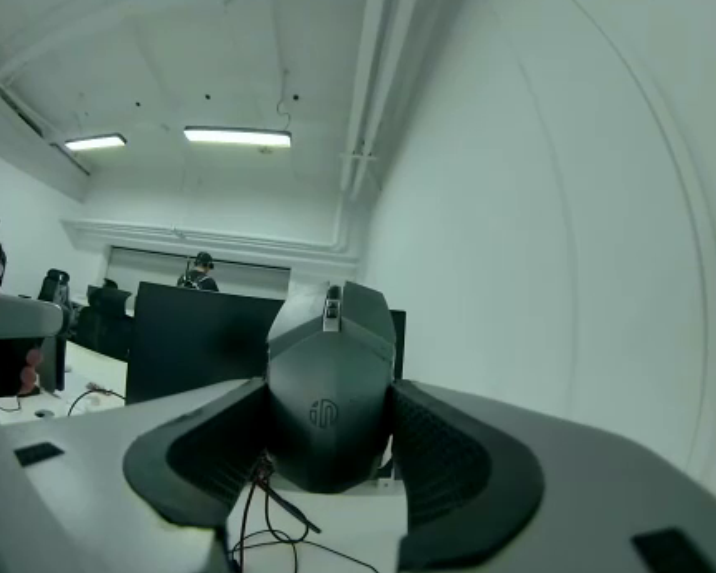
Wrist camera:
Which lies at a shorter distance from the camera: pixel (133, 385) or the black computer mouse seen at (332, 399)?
The black computer mouse seen at (332, 399).
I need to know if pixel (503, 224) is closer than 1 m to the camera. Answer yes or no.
Yes.
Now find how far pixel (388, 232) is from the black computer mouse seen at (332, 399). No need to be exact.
Approx. 2.4 m.
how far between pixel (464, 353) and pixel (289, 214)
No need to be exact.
Approx. 3.1 m.
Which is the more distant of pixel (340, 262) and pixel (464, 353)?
Pixel (340, 262).
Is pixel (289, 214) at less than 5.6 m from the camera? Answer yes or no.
Yes.
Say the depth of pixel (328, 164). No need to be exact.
Approx. 3.3 m.
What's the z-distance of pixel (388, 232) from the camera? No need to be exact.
Approx. 2.4 m.
